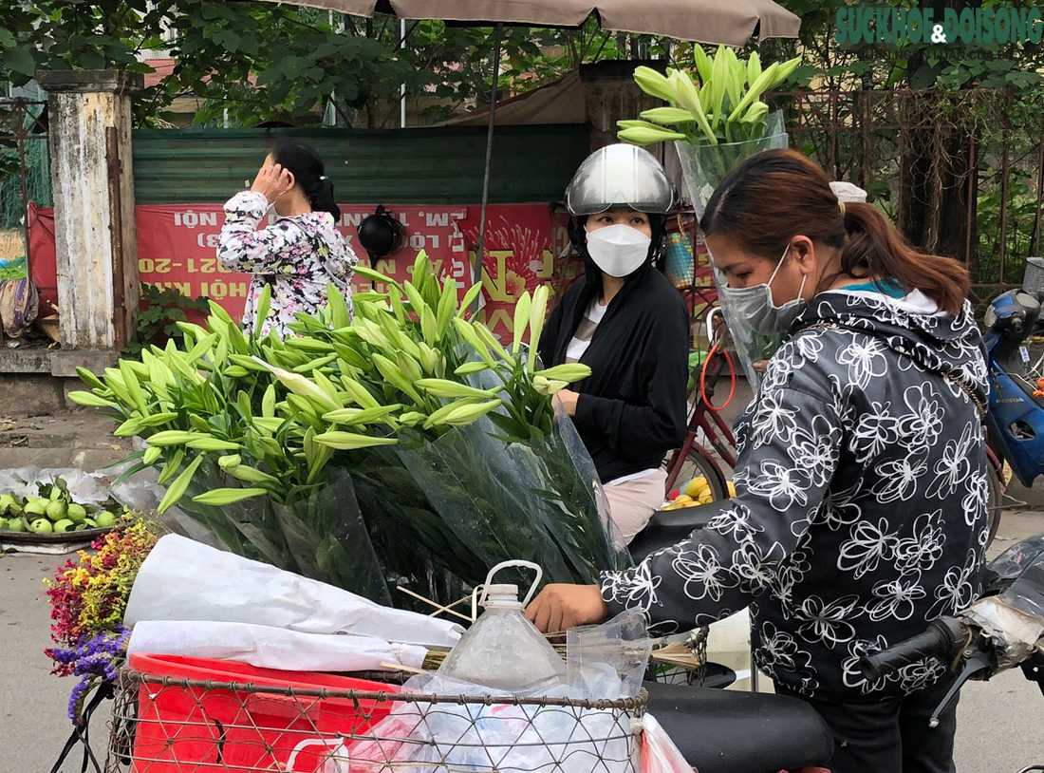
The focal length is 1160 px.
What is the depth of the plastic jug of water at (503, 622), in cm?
142.4
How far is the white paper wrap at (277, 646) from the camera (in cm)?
151.4
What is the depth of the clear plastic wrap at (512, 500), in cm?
171.5
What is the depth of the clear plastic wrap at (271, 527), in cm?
173.4
